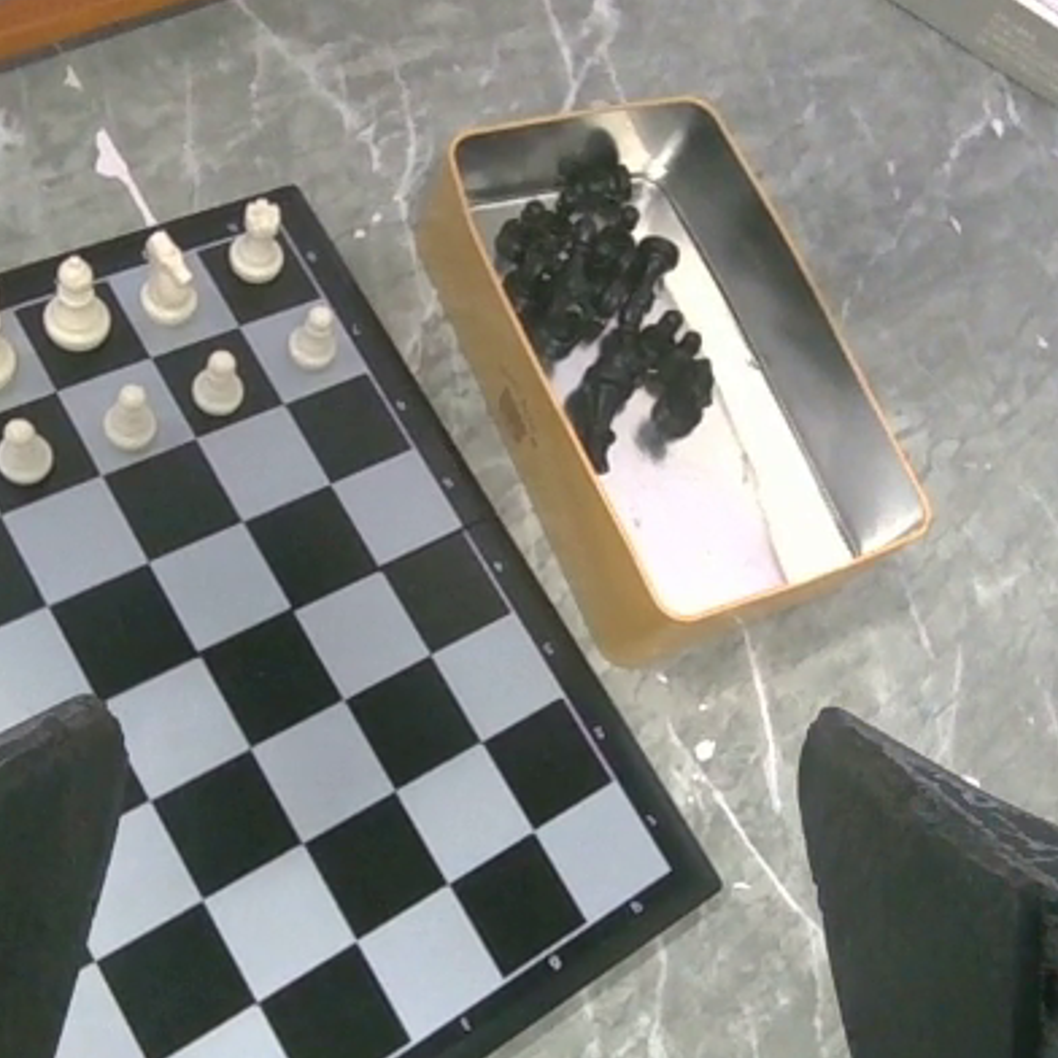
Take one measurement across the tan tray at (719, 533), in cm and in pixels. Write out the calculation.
True size ~ 13.0 cm
Opposite edges: (500, 427), (813, 285)
Apparent size = sqrt((813 - 500)**2 + (427 - 285)**2) = 344 px
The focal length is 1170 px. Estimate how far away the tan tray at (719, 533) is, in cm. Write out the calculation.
Distance from the camera = focal length * true size / apparent size = 1170 * 13.0 / 344 = 44.2 cm
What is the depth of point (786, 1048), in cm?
37.4
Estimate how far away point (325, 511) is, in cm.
37.4
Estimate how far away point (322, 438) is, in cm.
38.3
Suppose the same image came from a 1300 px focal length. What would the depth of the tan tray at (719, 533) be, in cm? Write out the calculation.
Distance from the camera = focal length * true size / apparent size = 1300 * 13.0 / 344 = 49.1 cm
